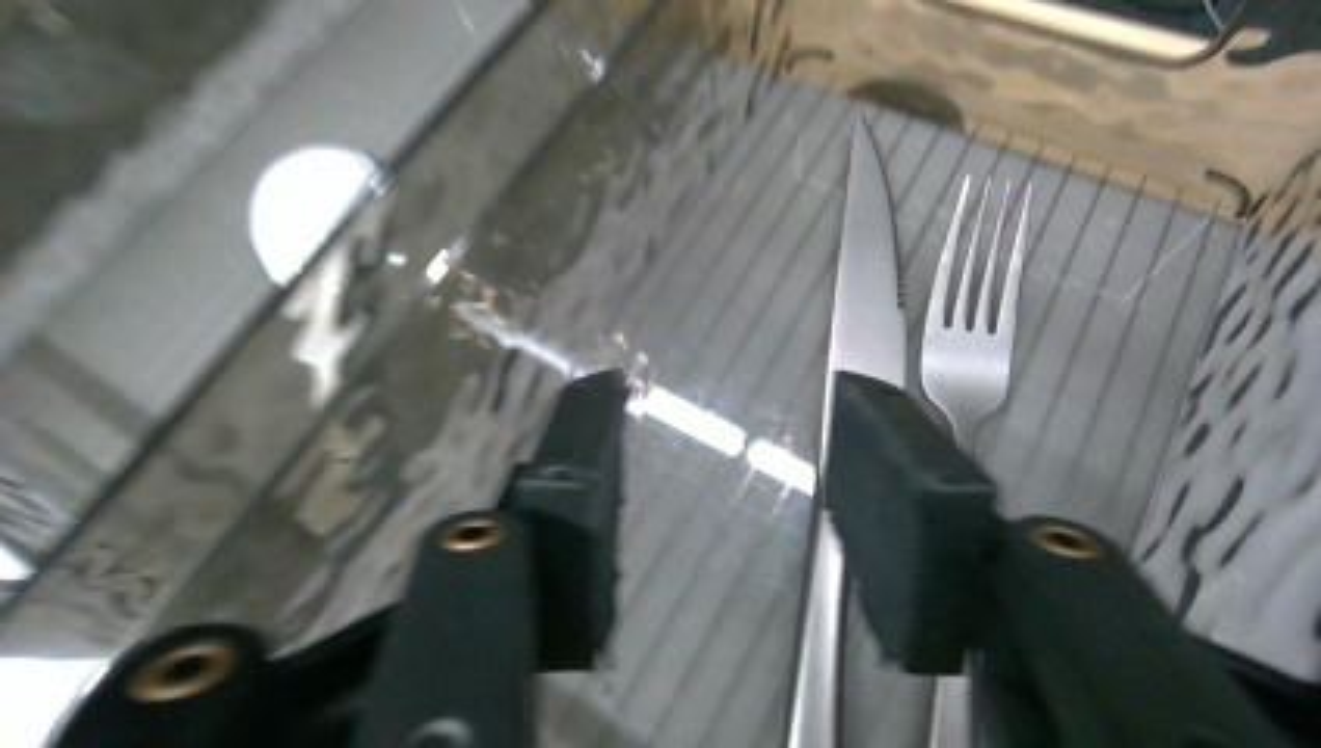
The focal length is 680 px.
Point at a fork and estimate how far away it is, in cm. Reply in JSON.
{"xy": [970, 331], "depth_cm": 18.7}
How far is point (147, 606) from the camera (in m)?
0.13
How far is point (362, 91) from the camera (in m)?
0.26
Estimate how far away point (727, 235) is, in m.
0.21
